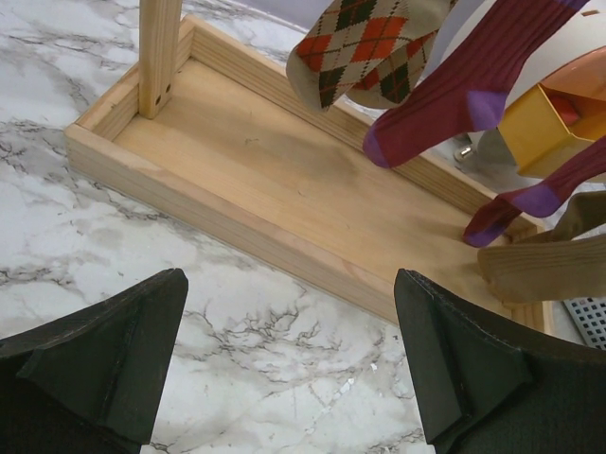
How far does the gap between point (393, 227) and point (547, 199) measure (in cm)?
17.5

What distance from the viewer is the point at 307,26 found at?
63.3 centimetres

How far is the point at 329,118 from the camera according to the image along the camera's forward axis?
499mm

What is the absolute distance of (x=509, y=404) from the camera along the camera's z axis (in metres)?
0.068

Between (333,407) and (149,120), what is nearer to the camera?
(333,407)

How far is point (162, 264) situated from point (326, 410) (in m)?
0.211

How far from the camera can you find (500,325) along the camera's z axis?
8.8 centimetres

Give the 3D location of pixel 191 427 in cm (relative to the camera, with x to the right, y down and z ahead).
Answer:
(-9.5, 16.2, 30.5)

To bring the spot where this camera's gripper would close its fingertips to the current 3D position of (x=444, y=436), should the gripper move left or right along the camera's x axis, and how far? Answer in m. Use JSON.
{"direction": "right", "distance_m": 0.044}

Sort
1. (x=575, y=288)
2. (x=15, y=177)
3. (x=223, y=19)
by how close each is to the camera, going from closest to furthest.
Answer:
(x=15, y=177)
(x=575, y=288)
(x=223, y=19)

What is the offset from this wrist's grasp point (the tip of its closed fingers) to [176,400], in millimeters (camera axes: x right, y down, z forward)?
(-102, 123, 160)

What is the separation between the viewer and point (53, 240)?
328mm

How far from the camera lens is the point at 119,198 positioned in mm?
369

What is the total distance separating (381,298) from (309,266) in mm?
84

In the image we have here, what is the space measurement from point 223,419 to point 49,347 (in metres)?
0.283

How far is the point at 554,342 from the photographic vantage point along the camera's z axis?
0.252 ft

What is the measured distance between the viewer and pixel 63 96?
396 millimetres

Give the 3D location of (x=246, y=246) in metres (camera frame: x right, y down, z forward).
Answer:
(-0.062, 0.015, 0.384)

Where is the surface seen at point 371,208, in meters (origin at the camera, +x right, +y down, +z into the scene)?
(0.086, -0.030, 0.489)

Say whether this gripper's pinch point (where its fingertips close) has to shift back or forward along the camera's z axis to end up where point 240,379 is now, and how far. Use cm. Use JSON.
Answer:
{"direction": "forward", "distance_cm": 18.8}

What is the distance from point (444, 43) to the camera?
633 mm

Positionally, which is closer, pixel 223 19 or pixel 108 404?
pixel 108 404

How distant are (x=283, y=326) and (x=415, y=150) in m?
0.255

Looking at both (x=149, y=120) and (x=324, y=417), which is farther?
(x=149, y=120)

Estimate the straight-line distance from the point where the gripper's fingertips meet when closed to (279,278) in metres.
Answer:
0.252

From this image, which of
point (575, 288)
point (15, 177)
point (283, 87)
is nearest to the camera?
point (15, 177)

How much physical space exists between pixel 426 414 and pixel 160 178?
0.991 ft
